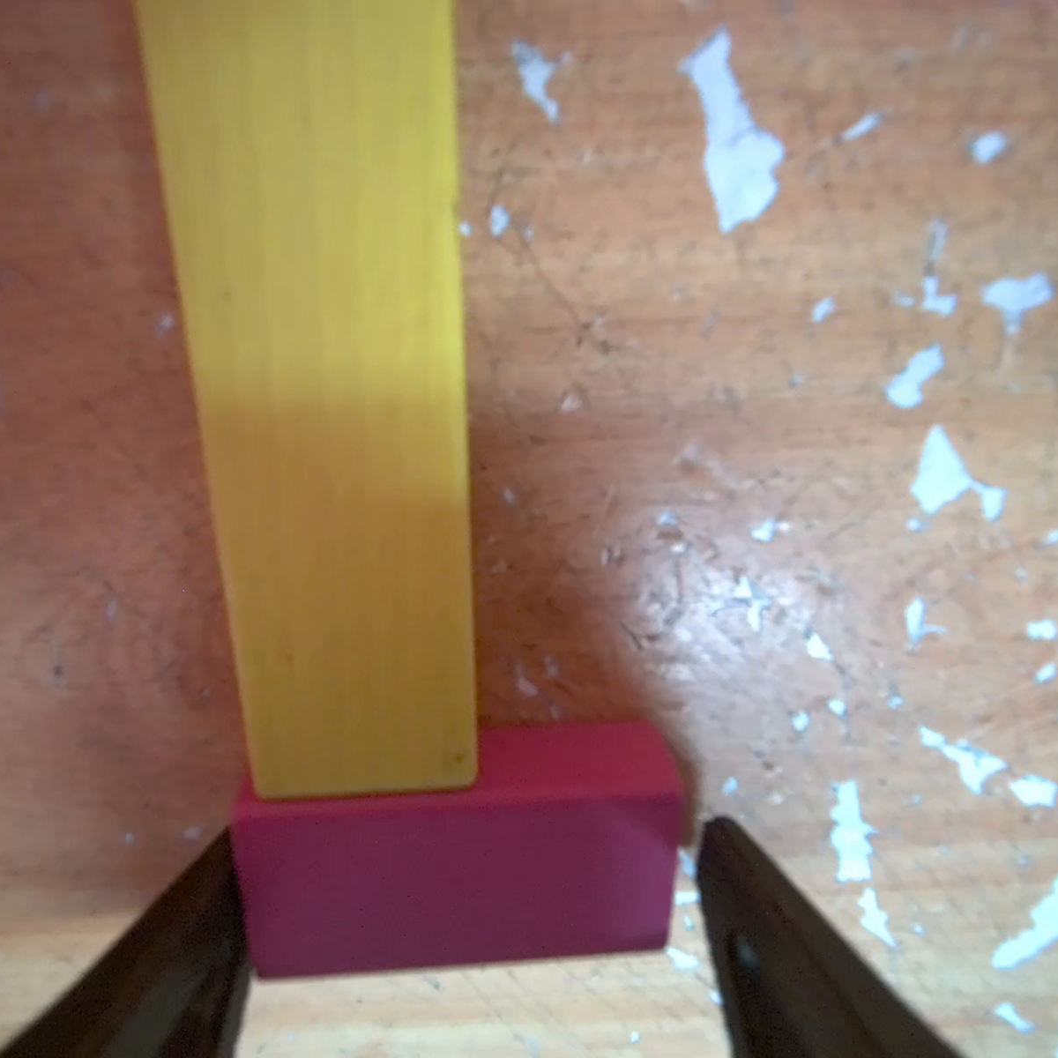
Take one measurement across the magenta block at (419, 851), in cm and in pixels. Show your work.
Actual size ≈ 6.2 cm
Edges: (235, 866), (686, 830)
Apparent size = √((686 − 235)² + (866 − 830)²) = 452 px
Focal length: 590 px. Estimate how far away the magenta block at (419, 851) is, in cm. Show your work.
Depth = focal length × actual size / apparent size = 590 × 6.2 / 452 = 8.1 cm
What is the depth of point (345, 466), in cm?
6.6
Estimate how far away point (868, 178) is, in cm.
7.3
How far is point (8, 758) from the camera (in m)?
0.087
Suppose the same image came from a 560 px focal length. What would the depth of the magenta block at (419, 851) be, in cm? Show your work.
Depth = focal length × actual size / apparent size = 560 × 6.2 / 452 = 7.7 cm
